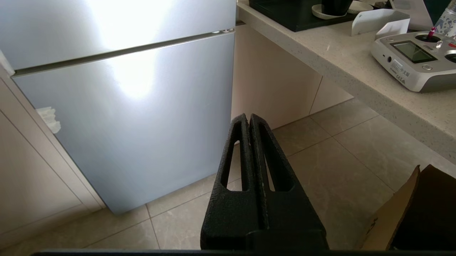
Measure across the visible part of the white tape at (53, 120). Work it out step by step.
Real size ≈ 7.5 cm
Opposite edges: (43, 107), (59, 129)
Apparent size = √((59 − 43)² + (129 − 107)²) = 27 px
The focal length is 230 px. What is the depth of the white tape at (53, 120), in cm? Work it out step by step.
Depth = focal length × real size ÷ apparent size = 230 × 7.5 ÷ 27 = 63.9 cm
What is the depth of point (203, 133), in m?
0.979
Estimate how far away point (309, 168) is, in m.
1.293
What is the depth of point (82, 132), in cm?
71.8
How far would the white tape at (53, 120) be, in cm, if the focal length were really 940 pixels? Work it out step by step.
Depth = focal length × real size ÷ apparent size = 940 × 7.5 ÷ 27 = 261.1 cm
